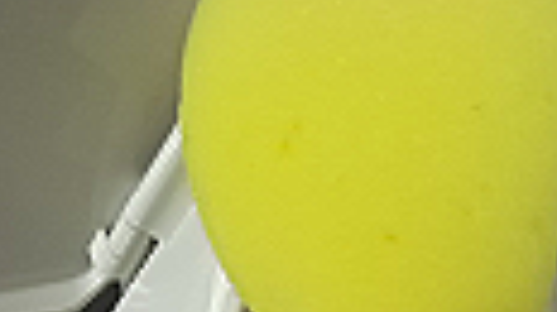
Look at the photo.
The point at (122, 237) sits 9.5 inches from the camera.
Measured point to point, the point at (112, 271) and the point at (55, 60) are 4.7 inches apart.
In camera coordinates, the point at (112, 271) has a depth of 9.8 inches.
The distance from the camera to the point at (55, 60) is 8.1 inches.
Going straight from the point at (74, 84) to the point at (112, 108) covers 0.8 inches.
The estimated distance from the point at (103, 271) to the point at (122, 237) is 1.1 inches.
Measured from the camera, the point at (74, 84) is 8.4 inches away.
